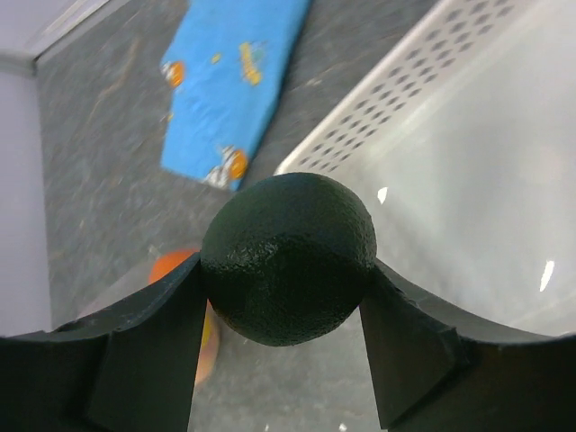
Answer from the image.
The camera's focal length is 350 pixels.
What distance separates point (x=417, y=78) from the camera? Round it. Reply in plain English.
From the lens, point (x=417, y=78) is about 25 centimetres away.
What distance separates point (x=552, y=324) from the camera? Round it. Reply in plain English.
From the lens, point (x=552, y=324) is about 24 centimetres away.
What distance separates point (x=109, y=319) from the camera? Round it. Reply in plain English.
From the lens, point (x=109, y=319) is about 8 centimetres away.
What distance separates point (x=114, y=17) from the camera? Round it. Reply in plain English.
From the lens, point (x=114, y=17) is about 54 centimetres away.
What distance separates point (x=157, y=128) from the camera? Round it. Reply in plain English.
From the lens, point (x=157, y=128) is about 49 centimetres away.
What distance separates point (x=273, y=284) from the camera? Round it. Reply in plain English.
From the lens, point (x=273, y=284) is about 10 centimetres away.
